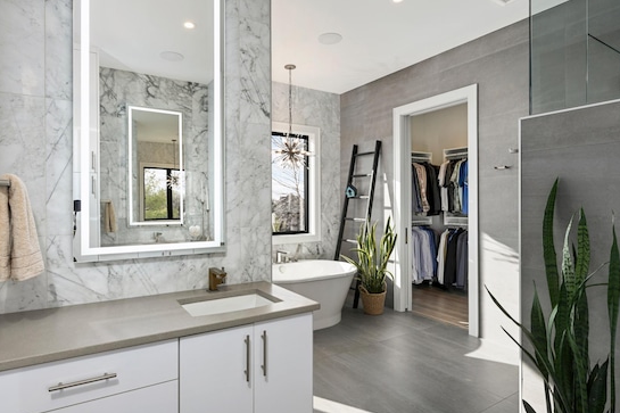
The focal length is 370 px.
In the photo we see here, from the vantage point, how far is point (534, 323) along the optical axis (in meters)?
1.45

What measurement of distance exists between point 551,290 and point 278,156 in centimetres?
363

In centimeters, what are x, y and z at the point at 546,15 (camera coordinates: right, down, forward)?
(113, -91, 181)

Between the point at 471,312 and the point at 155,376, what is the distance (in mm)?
3115

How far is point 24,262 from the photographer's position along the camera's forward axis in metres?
1.29

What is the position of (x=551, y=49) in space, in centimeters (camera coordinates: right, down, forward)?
(114, -75, 180)

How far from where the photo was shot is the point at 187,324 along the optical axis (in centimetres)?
139

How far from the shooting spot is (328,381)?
8.92 ft

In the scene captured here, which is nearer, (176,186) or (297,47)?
(176,186)

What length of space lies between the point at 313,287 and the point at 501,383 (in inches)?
67.1

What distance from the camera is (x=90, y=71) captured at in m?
1.65

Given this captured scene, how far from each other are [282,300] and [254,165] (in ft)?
2.63

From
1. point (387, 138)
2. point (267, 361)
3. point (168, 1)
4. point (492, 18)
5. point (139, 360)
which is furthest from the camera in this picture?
point (387, 138)

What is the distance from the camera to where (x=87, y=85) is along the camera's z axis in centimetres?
165

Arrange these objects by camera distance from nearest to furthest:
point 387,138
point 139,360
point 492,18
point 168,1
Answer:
point 139,360, point 168,1, point 492,18, point 387,138

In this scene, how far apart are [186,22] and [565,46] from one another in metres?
1.87

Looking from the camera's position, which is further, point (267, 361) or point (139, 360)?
point (267, 361)

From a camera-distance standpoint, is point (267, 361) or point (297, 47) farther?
point (297, 47)

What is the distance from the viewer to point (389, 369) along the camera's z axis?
2.94 m

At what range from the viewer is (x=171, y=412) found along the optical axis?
4.35 ft

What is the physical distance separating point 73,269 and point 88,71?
90 cm

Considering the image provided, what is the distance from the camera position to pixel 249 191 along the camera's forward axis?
210cm

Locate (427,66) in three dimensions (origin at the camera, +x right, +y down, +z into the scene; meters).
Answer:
(1.25, -1.50, 4.00)
